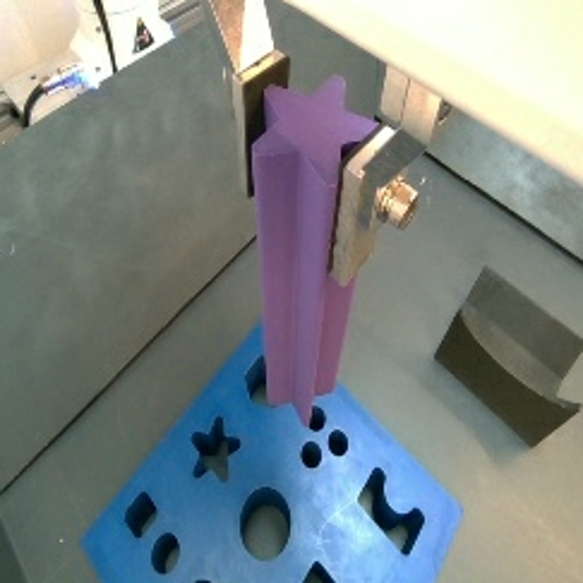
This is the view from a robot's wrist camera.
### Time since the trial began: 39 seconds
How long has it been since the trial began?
It has been 39 seconds since the trial began.

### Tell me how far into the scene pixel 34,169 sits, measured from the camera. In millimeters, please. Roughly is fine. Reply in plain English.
The z-distance from the camera to pixel 34,169 is 356 mm.

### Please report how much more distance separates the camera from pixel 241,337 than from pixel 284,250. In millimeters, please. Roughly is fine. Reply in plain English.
The difference in camera distance, pixel 241,337 minus pixel 284,250, is 287 mm.

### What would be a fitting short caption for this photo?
Gripper holding a star-shaped peg

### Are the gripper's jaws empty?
No, the jaws are holding something.

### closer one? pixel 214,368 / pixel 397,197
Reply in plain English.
Of pixel 214,368 and pixel 397,197, the camera is closer to pixel 397,197.

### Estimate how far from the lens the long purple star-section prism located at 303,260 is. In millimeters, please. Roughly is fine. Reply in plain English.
The depth of the long purple star-section prism located at 303,260 is 156 mm.

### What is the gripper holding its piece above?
It is holding the piece above a blue board with shaped holes.

